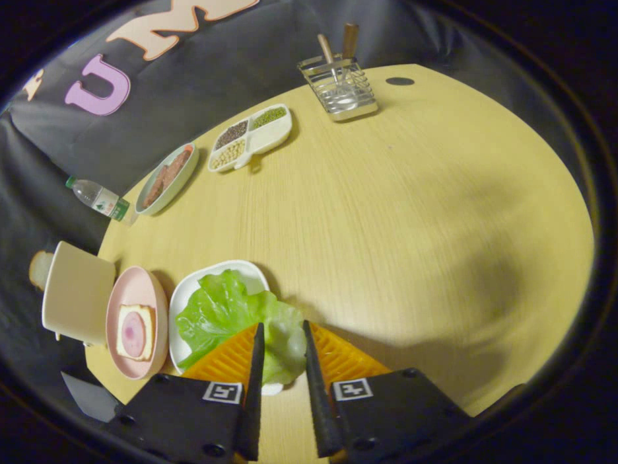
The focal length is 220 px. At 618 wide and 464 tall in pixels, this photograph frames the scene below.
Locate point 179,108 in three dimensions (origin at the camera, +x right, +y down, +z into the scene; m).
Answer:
(-0.410, -0.483, 0.507)

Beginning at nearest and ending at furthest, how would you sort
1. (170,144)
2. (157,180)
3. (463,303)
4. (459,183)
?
(463,303)
(459,183)
(157,180)
(170,144)

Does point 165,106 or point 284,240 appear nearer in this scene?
point 284,240

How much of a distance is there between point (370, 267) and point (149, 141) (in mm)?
873

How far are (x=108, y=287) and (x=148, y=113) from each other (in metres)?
0.653

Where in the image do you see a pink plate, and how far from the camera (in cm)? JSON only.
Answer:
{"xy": [138, 281], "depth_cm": 26.2}

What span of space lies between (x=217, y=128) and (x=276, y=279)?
1.761ft

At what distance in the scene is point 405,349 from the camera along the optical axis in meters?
0.112

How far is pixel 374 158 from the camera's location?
8.74 inches

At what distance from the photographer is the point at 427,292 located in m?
0.129

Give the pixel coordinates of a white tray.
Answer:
(187, 292)

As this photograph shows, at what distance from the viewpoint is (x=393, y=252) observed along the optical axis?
0.517 ft

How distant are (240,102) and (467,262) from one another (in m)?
0.730

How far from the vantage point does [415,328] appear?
0.119m

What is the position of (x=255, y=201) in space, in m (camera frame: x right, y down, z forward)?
(-0.065, -0.044, 0.259)

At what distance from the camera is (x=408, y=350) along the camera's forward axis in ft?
0.363

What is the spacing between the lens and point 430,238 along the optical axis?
151mm

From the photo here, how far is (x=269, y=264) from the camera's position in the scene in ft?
0.644

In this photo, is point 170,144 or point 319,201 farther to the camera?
point 170,144
